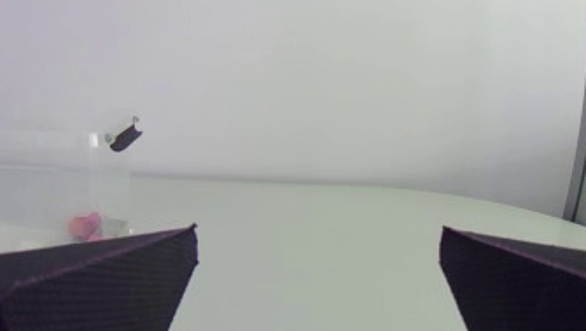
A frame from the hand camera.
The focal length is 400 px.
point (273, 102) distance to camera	78.6 cm
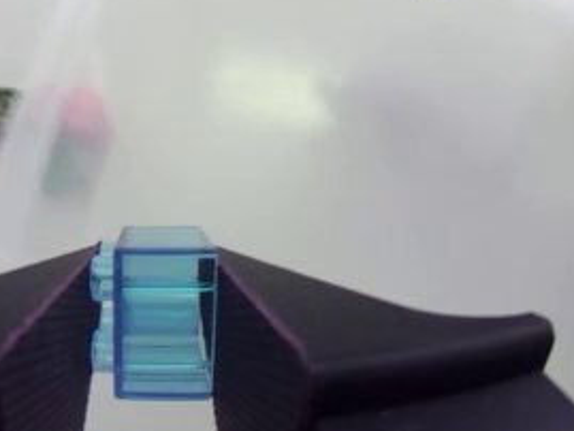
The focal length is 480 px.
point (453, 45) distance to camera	40.2 cm
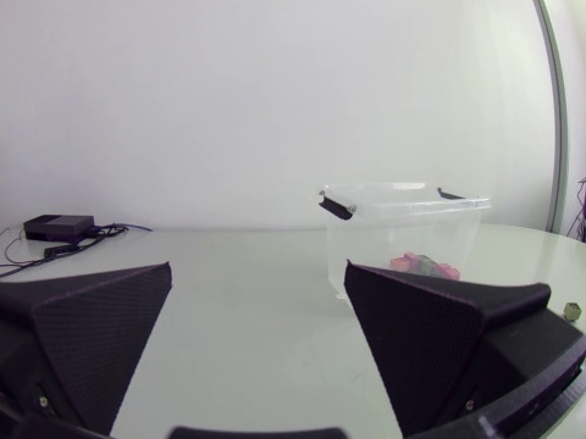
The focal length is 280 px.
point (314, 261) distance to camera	60.6 cm
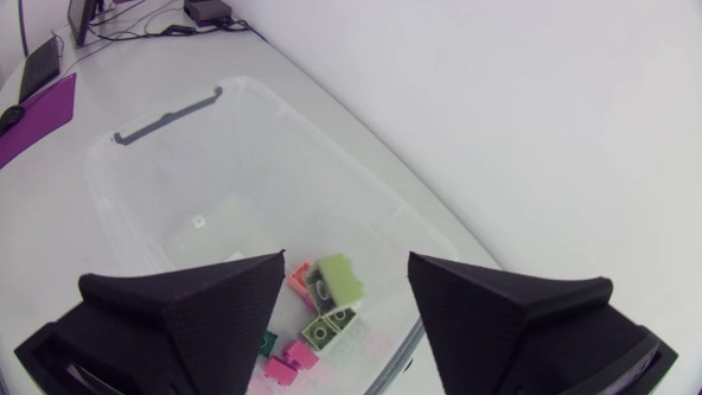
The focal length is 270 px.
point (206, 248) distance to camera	30.8 cm
